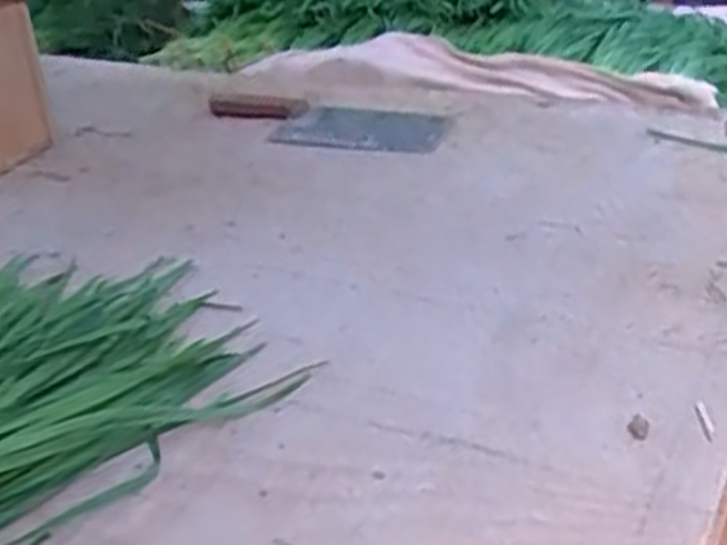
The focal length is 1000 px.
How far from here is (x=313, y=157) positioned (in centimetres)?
100.1

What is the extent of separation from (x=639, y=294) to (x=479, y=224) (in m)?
0.159

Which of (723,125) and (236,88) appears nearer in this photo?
(723,125)

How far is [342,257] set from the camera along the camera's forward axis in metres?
0.805

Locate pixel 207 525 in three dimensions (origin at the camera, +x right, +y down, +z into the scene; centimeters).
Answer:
(-8.8, 14.2, 56.1)

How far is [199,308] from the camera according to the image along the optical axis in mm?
757

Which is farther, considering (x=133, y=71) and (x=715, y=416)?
(x=133, y=71)

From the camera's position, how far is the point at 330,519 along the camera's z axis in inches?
21.98

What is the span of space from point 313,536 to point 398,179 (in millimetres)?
455

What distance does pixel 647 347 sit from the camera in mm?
672

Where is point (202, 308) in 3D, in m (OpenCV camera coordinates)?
(-0.122, 0.027, 0.758)

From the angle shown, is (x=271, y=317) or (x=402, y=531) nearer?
(x=402, y=531)

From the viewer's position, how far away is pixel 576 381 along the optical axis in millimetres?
646

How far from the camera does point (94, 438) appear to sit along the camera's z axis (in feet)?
1.992

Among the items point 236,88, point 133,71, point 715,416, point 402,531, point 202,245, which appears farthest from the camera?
point 133,71

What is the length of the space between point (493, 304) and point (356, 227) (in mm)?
168

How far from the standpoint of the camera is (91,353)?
0.691m

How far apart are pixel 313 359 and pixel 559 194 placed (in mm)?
304

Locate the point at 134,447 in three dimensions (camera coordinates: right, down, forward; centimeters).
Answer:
(-14.0, 10.7, 61.3)

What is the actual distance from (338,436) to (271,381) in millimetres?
78

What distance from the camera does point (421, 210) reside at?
2.871ft

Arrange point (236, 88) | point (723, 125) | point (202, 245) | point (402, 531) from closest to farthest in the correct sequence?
point (402, 531) → point (202, 245) → point (723, 125) → point (236, 88)

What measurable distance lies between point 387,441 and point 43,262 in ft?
1.276
